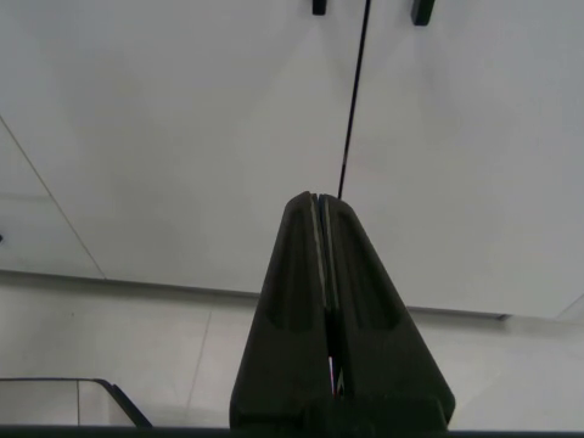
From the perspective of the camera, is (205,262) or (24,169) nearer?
(24,169)

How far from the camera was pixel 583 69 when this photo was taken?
0.351 metres

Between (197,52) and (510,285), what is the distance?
1.827 feet

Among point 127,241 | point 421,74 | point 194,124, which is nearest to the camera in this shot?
point 421,74

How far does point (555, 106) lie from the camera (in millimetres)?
380

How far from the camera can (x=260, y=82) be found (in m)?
0.382

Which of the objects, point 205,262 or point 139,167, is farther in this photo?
point 205,262

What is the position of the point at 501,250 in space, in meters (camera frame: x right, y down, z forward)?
(0.289, 0.043, 0.552)

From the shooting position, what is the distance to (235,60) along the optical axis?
36.7cm

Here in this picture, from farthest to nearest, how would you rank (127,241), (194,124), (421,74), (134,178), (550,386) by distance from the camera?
(550,386) → (127,241) → (134,178) → (194,124) → (421,74)

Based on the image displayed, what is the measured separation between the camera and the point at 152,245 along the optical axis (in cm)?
60.3

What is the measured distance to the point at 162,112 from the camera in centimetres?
41.6

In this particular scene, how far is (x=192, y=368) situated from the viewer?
69.4cm

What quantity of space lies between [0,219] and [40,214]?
7.6 centimetres

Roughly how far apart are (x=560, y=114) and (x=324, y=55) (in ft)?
0.775

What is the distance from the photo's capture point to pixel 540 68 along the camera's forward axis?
353 millimetres

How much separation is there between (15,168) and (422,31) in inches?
19.39

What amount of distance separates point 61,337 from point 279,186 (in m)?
0.533

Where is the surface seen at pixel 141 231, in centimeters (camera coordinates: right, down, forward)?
(-21.8, 1.9, 58.0)

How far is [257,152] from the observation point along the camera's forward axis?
452 millimetres

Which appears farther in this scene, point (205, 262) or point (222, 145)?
point (205, 262)

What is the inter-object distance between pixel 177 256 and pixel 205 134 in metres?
0.254

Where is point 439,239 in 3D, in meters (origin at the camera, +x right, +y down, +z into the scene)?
(0.202, 0.028, 0.548)
